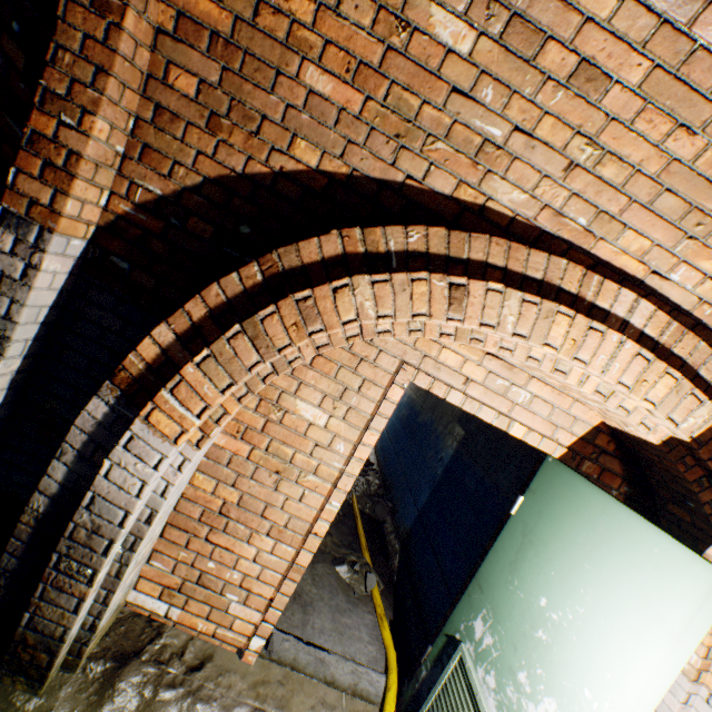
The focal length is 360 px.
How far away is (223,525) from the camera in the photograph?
2211mm

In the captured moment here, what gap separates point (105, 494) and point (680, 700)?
3324 millimetres

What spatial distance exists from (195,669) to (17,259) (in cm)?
242

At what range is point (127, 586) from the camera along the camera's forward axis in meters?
2.00

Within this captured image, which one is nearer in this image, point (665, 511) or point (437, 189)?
point (437, 189)

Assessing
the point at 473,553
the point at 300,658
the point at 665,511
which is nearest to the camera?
the point at 665,511

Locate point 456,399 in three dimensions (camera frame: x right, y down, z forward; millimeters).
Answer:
(608, 265, 2148)

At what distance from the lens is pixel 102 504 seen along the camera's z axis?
1644 mm

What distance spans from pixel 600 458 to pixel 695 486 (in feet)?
1.51

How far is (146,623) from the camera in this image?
2.21 meters

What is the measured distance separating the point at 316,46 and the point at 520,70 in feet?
2.76

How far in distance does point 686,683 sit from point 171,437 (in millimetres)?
3146

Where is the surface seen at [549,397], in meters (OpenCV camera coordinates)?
(1.20, 0.26, 2.21)

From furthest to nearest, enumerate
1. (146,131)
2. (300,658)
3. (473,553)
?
(473,553) → (300,658) → (146,131)

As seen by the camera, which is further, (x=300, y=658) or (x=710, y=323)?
(x=300, y=658)

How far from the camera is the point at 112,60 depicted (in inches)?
57.7

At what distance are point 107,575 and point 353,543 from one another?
9.36 ft

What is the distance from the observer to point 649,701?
1294 millimetres

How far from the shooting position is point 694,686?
203 cm

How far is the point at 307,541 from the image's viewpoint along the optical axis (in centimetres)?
222

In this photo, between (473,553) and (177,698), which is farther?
(473,553)

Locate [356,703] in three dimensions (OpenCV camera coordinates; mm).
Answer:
(4, 2340, 2396)

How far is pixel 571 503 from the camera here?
196 cm
